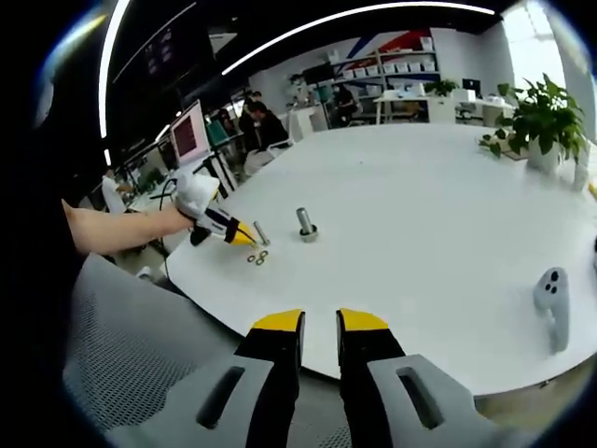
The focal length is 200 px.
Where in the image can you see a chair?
(121,345)

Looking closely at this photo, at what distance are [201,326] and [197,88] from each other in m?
2.267

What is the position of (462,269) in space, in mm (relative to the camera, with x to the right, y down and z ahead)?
(231, 72, 233)

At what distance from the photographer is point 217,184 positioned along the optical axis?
0.330 metres

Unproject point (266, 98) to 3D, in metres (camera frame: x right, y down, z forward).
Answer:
(-1.330, -3.562, 4.720)

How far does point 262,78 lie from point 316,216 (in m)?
6.010

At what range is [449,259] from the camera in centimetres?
25.6

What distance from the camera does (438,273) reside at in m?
0.246

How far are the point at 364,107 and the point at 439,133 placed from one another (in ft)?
16.193

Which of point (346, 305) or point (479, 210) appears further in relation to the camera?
point (479, 210)

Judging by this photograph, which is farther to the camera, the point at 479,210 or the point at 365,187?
the point at 365,187

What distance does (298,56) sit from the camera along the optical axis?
4.319m

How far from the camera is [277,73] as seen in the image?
4.485 meters

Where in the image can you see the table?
(448,215)

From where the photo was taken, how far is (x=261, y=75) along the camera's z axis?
4447 mm

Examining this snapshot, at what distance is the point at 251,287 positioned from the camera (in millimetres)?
334

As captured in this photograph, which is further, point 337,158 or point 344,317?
point 337,158

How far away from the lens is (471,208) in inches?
12.58

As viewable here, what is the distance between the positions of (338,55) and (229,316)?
21.702ft
